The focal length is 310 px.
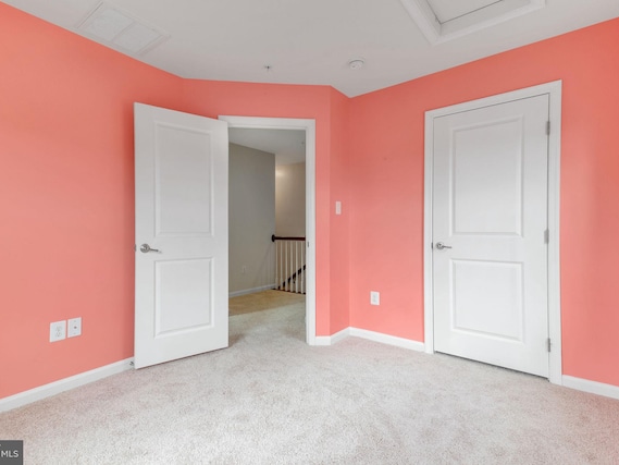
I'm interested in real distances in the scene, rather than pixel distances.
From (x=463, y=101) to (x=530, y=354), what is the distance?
1.95 meters

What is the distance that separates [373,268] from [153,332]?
1.99 m

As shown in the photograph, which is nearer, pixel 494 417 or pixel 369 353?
pixel 494 417

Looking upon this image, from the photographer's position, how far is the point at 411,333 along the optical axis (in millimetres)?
2797

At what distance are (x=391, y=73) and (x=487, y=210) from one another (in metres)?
1.38

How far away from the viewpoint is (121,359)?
7.42ft

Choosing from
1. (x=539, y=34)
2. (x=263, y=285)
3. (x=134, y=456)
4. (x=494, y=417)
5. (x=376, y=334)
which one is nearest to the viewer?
(x=134, y=456)

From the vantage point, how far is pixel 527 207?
2.27 metres

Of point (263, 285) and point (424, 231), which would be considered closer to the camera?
point (424, 231)

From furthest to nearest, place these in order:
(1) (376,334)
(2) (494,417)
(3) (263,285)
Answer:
(3) (263,285) → (1) (376,334) → (2) (494,417)

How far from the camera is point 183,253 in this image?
2.46 metres

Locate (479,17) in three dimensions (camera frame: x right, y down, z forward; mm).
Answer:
(1075, -1365, 2024)

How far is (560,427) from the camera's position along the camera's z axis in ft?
5.60

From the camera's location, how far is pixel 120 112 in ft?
7.37

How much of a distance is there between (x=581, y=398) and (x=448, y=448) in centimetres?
113

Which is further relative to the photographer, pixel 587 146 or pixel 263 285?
pixel 263 285

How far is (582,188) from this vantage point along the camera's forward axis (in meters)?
2.09

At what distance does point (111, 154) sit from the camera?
220 cm

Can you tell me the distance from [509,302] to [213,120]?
2734 mm

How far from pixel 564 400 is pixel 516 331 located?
474 millimetres

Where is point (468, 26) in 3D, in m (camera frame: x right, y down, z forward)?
(1.03, -1.35, 2.08)

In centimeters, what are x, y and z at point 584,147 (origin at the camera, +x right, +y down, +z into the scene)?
(177, -55, 208)

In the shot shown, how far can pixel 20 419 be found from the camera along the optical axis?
164 centimetres
